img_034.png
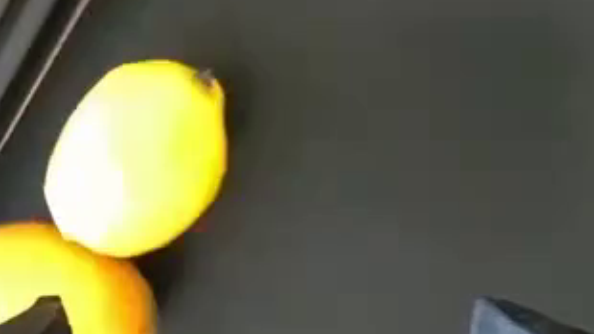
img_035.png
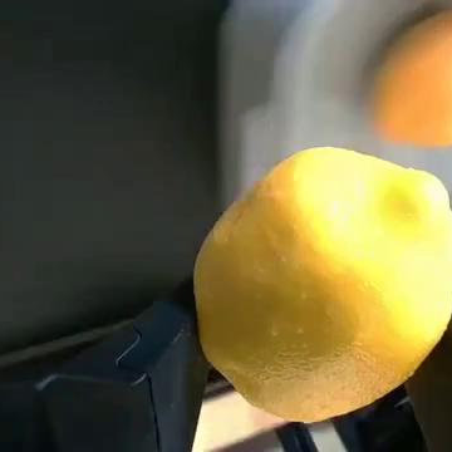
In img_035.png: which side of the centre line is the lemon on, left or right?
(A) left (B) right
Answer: (B) right
